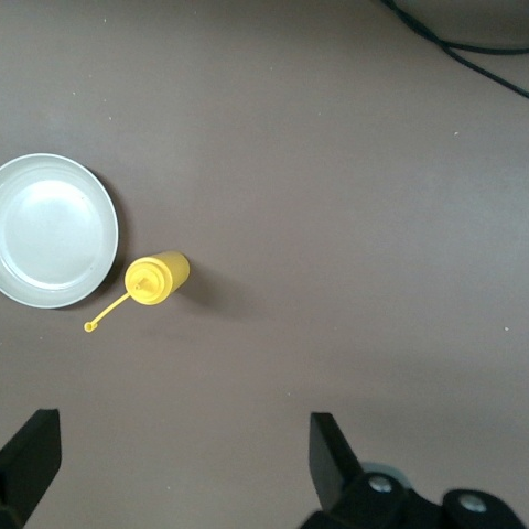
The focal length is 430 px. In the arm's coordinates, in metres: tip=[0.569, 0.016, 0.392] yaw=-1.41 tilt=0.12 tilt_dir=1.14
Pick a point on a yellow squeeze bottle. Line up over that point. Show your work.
Yellow squeeze bottle: pixel (153, 276)
Spot straight below the gripper: (234, 296)
Error right in the image ≈ -0.071 m
Error up in the image ≈ 0.038 m
Image right, in the arm's axes = (cos(yaw), sin(yaw)) = (cos(-1.41), sin(-1.41)) = (0.160, -0.987)
Image up, in the arm's axes = (-sin(yaw), cos(yaw)) = (0.987, 0.160)
Move = error right × image right + error up × image up = -0.071 × (0.160, -0.987) + 0.038 × (0.987, 0.160) = (0.026, 0.076) m
Goal = tip + move = (0.569, 0.016) + (0.026, 0.076) = (0.595, 0.092) m
Distance to move = √(0.026² + 0.076²) = 0.080 m
Already lined up (within 0.02 m)? 0.080 ≥ 0.02, so no
